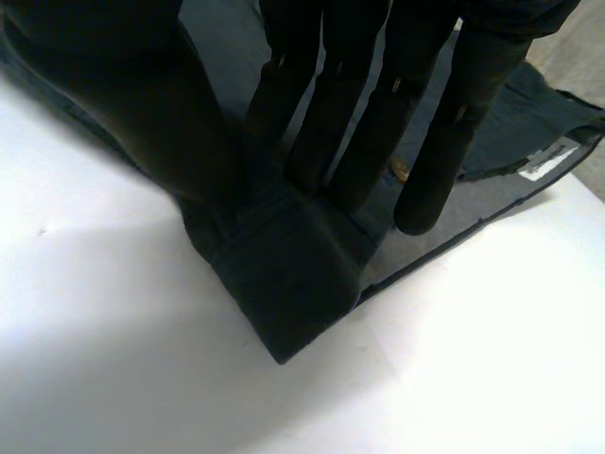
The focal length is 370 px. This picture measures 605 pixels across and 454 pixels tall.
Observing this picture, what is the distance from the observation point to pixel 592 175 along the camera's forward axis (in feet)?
1.723

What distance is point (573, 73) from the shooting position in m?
0.538

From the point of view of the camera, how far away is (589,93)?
0.523 meters

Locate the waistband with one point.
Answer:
[284, 284]
